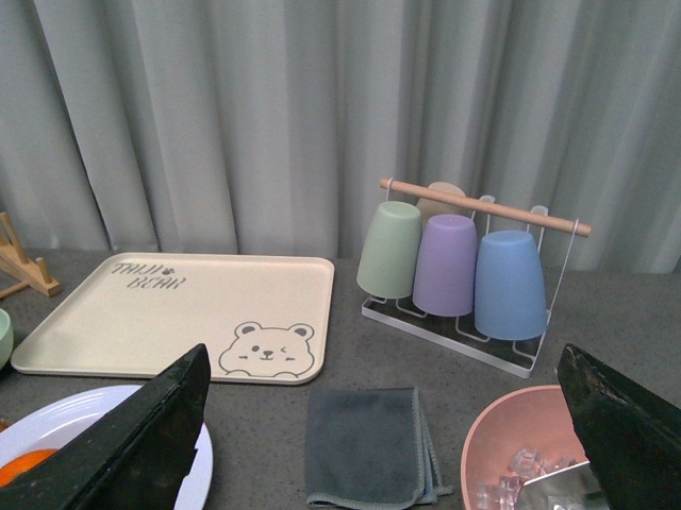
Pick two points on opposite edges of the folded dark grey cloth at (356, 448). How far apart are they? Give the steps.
Real size ~ 12.3 cm
Edge pixels: (305, 450), (432, 447)
Apparent size = sqrt((432 - 305)**2 + (450 - 447)**2) = 127 px
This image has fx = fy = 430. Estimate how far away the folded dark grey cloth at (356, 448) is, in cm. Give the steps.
Depth = focal length * real size / apparent size = 430 * 12.3 / 127 = 41.6 cm
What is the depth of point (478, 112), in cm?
62.4
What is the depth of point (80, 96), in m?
0.60
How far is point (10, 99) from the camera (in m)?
0.62
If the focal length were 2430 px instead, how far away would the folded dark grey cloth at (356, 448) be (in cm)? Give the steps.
Depth = focal length * real size / apparent size = 2430 * 12.3 / 127 = 235.3 cm
